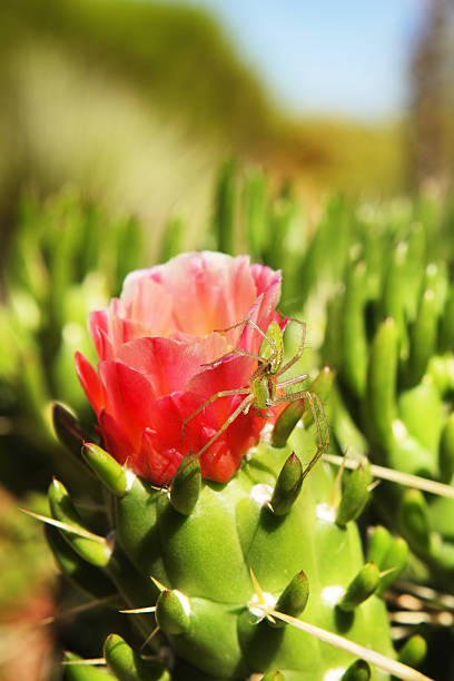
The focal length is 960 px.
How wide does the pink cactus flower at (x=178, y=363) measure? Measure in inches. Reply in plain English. The true width of the pink cactus flower at (x=178, y=363) is 1.5 inches.
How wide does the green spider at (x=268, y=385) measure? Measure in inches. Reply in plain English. The true width of the green spider at (x=268, y=385) is 1.1 inches.
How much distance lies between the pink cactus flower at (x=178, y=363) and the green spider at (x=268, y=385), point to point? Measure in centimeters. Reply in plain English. The direct distance between the pink cactus flower at (x=178, y=363) and the green spider at (x=268, y=385) works out to 1.8 centimeters.
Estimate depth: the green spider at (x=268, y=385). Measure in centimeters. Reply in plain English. Looking through the camera, the green spider at (x=268, y=385) is about 18.5 centimeters away.
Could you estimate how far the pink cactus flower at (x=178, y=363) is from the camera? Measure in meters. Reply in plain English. Measured from the camera, the pink cactus flower at (x=178, y=363) is 0.182 meters away.
